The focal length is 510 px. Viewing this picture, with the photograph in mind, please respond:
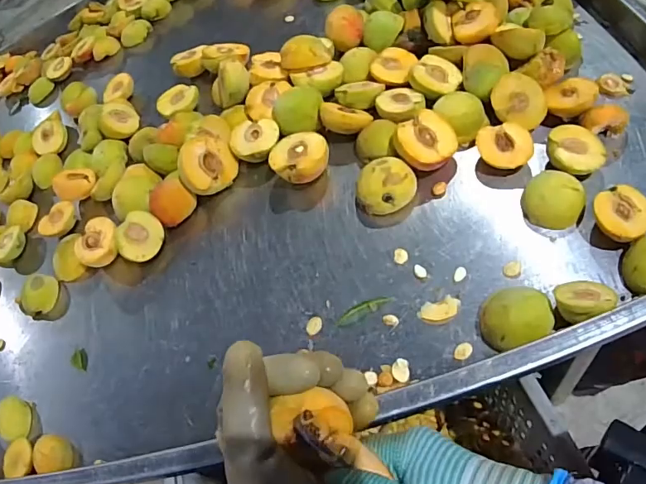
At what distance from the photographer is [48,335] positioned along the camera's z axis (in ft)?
1.83

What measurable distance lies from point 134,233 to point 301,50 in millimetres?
303

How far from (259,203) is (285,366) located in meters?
0.32

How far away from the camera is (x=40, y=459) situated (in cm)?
44.9

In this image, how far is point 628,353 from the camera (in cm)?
58.4

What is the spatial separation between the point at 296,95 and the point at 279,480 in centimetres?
45.1

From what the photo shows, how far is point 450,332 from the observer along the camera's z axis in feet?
1.43

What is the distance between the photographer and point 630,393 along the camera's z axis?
71.6 centimetres

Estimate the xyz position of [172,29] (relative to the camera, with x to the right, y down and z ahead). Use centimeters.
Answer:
(-30.9, -43.1, 93.9)

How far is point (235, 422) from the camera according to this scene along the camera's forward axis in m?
0.27

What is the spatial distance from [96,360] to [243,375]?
328mm

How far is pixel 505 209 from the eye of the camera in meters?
0.49

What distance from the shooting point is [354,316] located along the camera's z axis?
46.9 centimetres

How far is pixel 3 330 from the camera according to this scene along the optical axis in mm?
588

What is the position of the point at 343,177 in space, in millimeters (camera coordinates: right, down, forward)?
(22, -72, 564)

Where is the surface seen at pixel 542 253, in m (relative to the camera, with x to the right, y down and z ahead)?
(0.208, 0.010, 0.454)
